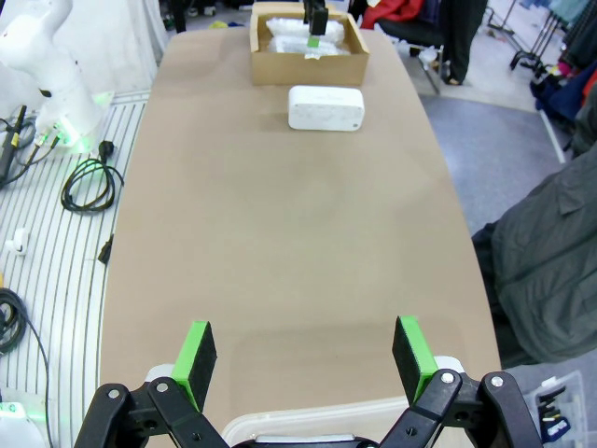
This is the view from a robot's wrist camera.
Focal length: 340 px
### Can u tell how long the box is
I need it in cm. Answer in a sentence.
That's around 13.6 cm.

